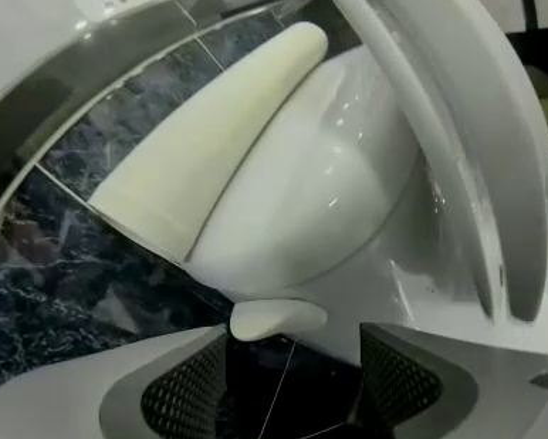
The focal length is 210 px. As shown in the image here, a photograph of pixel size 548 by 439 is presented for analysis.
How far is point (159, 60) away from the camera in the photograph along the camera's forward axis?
0.19 meters

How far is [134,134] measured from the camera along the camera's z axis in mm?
179

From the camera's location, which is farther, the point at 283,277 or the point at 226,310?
the point at 226,310

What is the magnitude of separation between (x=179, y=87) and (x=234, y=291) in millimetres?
222

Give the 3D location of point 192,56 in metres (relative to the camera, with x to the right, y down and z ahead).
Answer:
(-0.102, -0.197, 0.218)

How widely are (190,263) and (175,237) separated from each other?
0.03 meters

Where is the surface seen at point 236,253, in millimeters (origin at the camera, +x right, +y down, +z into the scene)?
(-24, 21, 133)

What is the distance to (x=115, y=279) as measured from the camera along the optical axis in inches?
6.41

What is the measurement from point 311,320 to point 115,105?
247mm

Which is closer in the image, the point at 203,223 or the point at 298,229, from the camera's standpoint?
the point at 298,229

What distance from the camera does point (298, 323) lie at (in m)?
0.13

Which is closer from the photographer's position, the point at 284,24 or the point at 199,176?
the point at 199,176

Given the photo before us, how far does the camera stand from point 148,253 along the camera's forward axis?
184 mm

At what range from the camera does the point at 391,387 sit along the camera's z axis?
0.06 metres

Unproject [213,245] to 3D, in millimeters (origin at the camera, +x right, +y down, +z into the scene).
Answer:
(-40, 17, 141)

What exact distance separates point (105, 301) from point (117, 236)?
5.7 cm

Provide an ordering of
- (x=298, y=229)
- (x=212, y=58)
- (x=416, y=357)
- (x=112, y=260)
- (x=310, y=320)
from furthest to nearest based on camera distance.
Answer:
(x=212, y=58), (x=112, y=260), (x=310, y=320), (x=298, y=229), (x=416, y=357)

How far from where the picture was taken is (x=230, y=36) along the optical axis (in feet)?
0.85

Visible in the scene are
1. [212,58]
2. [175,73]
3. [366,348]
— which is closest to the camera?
[366,348]

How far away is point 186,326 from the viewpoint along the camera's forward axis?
0.20m

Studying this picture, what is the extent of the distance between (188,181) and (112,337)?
0.16 meters

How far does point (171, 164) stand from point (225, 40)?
0.24 m

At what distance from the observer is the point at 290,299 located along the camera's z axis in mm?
141
